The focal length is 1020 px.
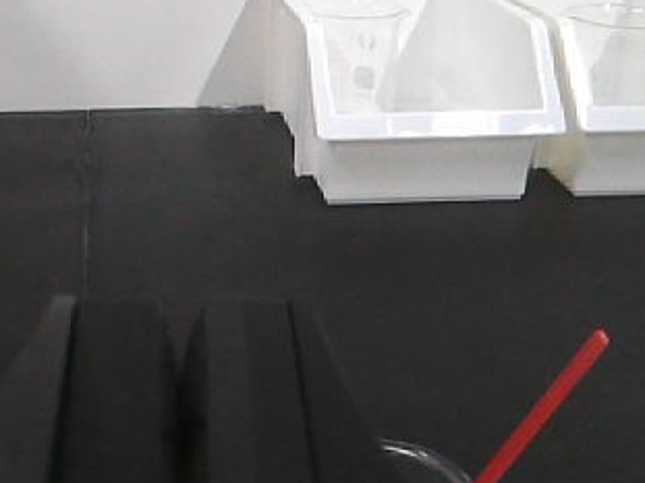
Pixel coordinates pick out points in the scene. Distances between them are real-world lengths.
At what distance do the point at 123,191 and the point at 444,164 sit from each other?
0.662 feet

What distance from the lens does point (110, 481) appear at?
87 mm

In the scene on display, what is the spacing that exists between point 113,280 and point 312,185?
0.178 meters

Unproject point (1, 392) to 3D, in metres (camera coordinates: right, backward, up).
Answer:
(-0.030, -0.094, -0.014)

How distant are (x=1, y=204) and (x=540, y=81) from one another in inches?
13.32

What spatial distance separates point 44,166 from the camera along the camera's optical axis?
0.675 m

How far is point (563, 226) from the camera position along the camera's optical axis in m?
0.639

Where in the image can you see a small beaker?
(430, 471)

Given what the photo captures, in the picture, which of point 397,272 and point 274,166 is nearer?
point 397,272

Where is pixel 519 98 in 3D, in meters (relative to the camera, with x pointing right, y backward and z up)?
(0.122, -0.657, 0.090)

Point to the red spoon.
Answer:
(525, 432)

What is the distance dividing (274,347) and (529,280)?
48.5 centimetres

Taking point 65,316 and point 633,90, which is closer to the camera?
point 65,316

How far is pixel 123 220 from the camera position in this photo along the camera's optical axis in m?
0.608

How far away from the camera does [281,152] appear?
723 mm

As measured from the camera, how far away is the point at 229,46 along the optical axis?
798mm

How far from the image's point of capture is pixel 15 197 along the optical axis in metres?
0.627

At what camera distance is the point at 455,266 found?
582mm
